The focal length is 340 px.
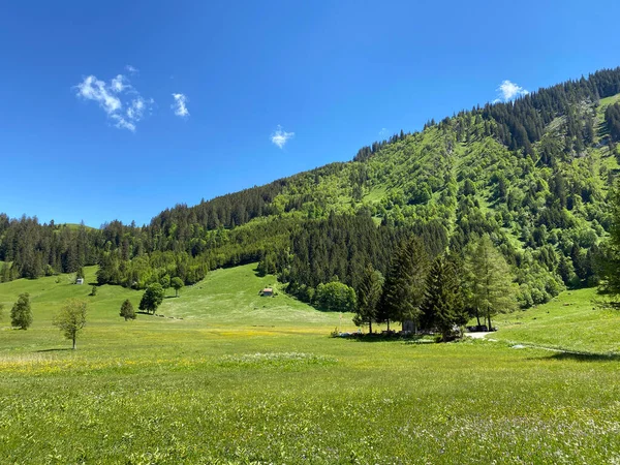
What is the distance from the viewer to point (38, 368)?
33562 mm

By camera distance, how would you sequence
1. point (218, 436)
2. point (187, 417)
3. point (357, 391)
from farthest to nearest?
point (357, 391), point (187, 417), point (218, 436)

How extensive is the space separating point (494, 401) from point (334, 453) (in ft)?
29.6

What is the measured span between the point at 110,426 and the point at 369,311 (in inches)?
2529

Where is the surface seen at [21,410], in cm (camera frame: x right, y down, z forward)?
(-1342, 828, 1573)

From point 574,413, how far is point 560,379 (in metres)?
8.65

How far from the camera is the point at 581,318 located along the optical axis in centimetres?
6706

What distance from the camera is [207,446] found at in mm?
10570

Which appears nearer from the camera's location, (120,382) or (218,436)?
(218,436)

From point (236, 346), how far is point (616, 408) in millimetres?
48931

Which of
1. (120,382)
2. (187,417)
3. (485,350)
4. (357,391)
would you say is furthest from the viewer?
(485,350)

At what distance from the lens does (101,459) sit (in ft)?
31.7

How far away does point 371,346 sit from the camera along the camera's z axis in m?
52.6

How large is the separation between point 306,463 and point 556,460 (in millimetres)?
6211

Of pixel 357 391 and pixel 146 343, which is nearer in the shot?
pixel 357 391

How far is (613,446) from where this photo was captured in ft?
28.7

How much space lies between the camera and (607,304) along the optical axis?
32.5m

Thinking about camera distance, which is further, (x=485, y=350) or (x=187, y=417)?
(x=485, y=350)

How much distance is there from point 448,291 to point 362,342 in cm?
1747

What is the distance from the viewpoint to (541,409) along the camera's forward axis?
13.1 m

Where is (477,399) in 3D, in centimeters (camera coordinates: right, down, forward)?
(763, 758, 1538)

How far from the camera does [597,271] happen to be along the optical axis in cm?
3331

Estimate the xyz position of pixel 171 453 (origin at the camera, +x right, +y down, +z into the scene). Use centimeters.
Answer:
(-414, 656, 1007)
